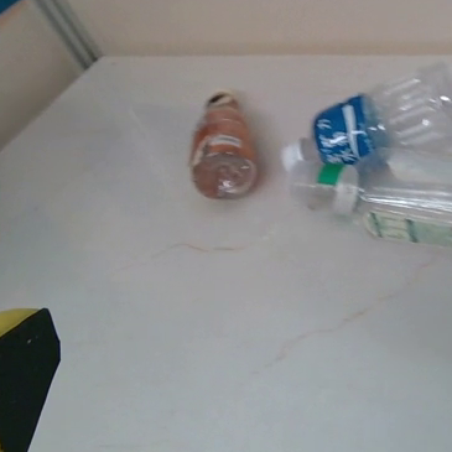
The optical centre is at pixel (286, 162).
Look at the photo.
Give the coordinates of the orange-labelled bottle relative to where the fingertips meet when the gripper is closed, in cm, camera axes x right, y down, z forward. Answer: (-5.5, -4.1, 32.3)
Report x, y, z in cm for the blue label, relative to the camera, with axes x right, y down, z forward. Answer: (4.8, -1.5, 39.4)
